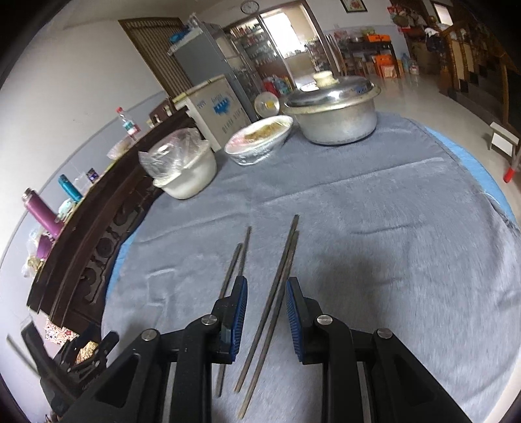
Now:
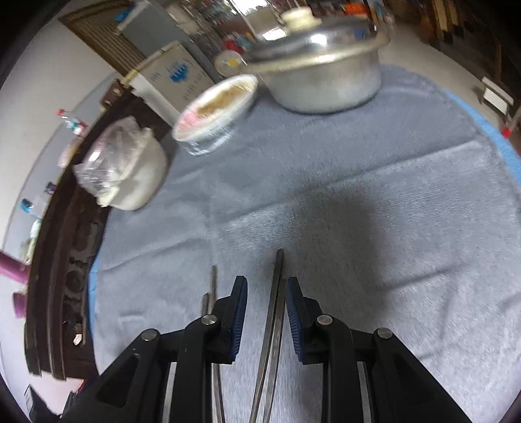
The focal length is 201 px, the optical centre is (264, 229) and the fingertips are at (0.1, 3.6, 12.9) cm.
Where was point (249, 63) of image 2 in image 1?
[289, 106]
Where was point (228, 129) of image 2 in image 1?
[268, 151]
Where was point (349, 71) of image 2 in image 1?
[350, 116]
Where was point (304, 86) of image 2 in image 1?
[322, 125]
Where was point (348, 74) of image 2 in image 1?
[350, 118]
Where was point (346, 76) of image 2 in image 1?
[348, 119]
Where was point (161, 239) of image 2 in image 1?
[206, 216]
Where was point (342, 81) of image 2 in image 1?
[346, 123]
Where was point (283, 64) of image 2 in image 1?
[310, 109]
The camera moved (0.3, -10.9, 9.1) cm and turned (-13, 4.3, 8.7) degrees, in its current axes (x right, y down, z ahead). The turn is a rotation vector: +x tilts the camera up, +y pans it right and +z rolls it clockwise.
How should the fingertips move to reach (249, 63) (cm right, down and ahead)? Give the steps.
Same point in image 1: (289, 106)
Lens distortion: too large to triangulate
Depth by eye ≈ 19.3 cm
Right of the camera ≈ -1.9 cm
Down from the camera ≈ -21.6 cm
From the fingertips = (right, down, depth) - fingertips = (-1.9, -21.6, 19.3) - (0.1, 3.6, 12.9) = (-2.0, -25.2, 6.4) cm
Between the fingers? no
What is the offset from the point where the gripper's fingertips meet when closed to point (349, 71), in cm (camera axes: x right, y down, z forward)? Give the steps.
Same point in image 1: (350, 116)
Lens distortion: too large to triangulate
Depth by eye ≈ 15.7 cm
Right of the camera ≈ 9.6 cm
Down from the camera ≈ -17.8 cm
From the fingertips = (right, down, depth) - fingertips = (9.6, -17.8, 15.7) - (0.1, 3.6, 12.9) = (9.5, -21.4, 2.8) cm
Between the fingers? no
